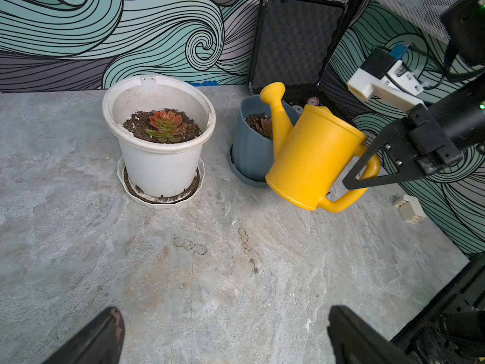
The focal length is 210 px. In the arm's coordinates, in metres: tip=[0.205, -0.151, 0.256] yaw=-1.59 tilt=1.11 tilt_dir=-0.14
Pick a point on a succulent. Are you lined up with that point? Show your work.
Succulent: pixel (165, 120)
Where the gripper would land if lowered vertically: (182, 347)
Gap right in the picture ≈ -0.072 m
Gap up in the picture ≈ 0.285 m
Picture right, in the arm's axes = (cos(yaw), sin(yaw)) = (cos(-1.59), sin(-1.59)) = (-0.019, -1.000)
Picture up, in the arm's axes = (-sin(yaw), cos(yaw)) = (1.000, -0.019)
Move = gap right × picture right + gap up × picture up = -0.072 × (-0.019, -1.000) + 0.285 × (1.000, -0.019) = (0.286, 0.067) m
Target = tip + move = (0.205, -0.151) + (0.286, 0.067) = (0.491, -0.084) m
Length of the move = √(0.286² + 0.067²) = 0.294 m
Lined up (within 0.02 m)? 0.294 ≥ 0.02, so no
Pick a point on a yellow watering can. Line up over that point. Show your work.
Yellow watering can: pixel (316, 146)
Where the gripper would land if lowered vertically: (182, 347)
Gap right in the picture ≈ 0.139 m
Gap up in the picture ≈ 0.204 m
Picture right, in the arm's axes = (cos(yaw), sin(yaw)) = (cos(-1.59), sin(-1.59)) = (-0.019, -1.000)
Picture up, in the arm's axes = (-sin(yaw), cos(yaw)) = (1.000, -0.019)
Move = gap right × picture right + gap up × picture up = 0.139 × (-0.019, -1.000) + 0.204 × (1.000, -0.019) = (0.201, -0.143) m
Target = tip + move = (0.205, -0.151) + (0.201, -0.143) = (0.406, -0.294) m
Length of the move = √(0.201² + (-0.143)²) = 0.247 m
Already lined up (within 0.02 m)? 0.247 ≥ 0.02, so no
